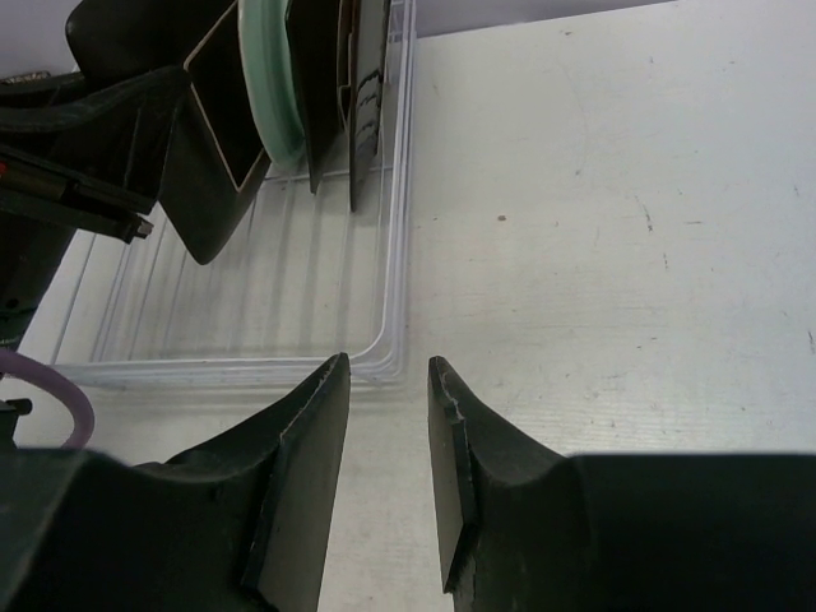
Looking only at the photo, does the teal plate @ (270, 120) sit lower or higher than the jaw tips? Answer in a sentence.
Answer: In the photo, the teal plate @ (270, 120) appears higher than the jaw tips.
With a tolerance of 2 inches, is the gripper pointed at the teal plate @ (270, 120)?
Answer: No
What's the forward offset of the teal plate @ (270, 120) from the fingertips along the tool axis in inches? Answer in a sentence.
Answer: To be level with the teal plate @ (270, 120), the gripper must still advance 9.9 inches.
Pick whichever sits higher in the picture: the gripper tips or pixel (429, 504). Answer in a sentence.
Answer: In the picture, the gripper tips appear higher than pixel (429, 504).
